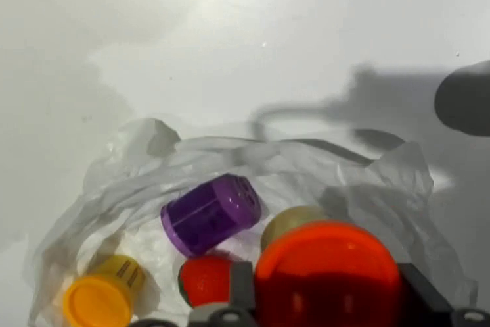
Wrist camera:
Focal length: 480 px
how big is the purple cup located at (215, 210) lengthwise
Answer:
Around 6.7 centimetres, longest side.
Tell me the width of the purple cup located at (215, 210) in the real world.
Answer:
My estimate is 4.0 centimetres.
